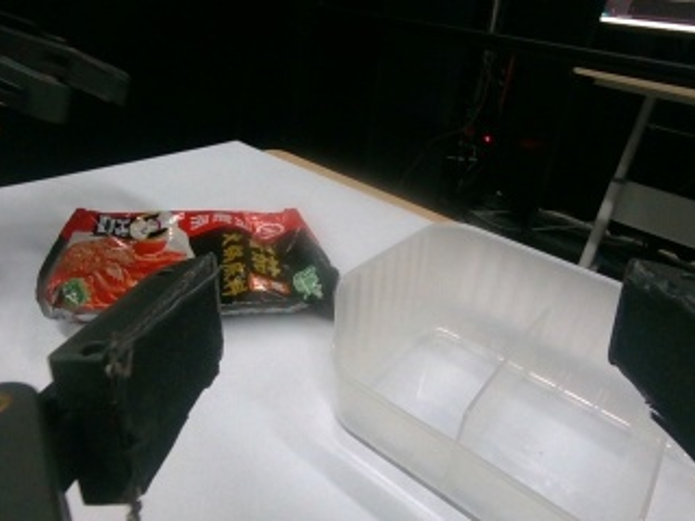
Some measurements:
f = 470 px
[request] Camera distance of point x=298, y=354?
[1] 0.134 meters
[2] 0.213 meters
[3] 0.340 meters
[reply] [3] 0.340 meters
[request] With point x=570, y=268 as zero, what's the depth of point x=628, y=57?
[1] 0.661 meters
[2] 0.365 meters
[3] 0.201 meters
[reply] [1] 0.661 meters
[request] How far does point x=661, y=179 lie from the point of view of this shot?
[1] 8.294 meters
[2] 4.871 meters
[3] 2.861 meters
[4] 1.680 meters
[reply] [4] 1.680 meters
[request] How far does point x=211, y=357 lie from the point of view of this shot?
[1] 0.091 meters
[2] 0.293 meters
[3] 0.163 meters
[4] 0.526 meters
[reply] [1] 0.091 meters
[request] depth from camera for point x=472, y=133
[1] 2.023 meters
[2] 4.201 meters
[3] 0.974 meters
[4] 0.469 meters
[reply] [1] 2.023 meters
